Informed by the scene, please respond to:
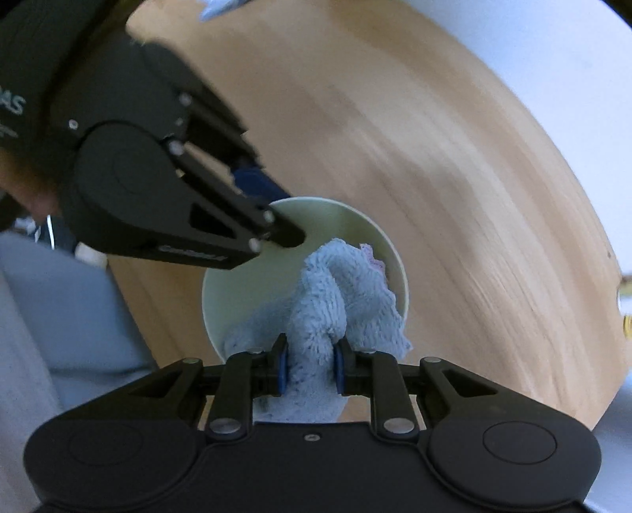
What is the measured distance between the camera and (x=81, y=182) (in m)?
0.06

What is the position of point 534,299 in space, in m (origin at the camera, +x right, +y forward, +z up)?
(0.203, 0.223, -0.024)

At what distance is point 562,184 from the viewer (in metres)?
0.23

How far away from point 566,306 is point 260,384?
0.30m

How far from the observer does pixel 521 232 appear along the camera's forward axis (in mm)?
230

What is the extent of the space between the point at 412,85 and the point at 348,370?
287 millimetres

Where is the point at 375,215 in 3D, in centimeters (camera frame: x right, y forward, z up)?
(4.6, 23.3, 4.8)

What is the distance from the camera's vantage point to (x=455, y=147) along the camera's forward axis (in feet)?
0.79

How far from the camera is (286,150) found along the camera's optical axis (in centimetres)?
24.0

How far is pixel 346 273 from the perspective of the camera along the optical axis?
0.433ft

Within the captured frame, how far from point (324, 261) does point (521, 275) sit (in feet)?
0.68

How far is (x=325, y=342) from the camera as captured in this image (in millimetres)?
112

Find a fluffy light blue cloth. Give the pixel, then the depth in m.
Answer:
[336, 299], 0.122 m

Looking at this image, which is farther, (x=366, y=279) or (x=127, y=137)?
(x=366, y=279)

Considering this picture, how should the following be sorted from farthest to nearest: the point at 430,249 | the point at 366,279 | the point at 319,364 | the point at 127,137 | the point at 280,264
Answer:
the point at 430,249 > the point at 280,264 > the point at 366,279 > the point at 319,364 > the point at 127,137

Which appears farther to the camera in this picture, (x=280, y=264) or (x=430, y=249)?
(x=430, y=249)

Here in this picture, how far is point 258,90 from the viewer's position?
0.25m

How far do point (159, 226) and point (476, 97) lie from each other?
0.33 m
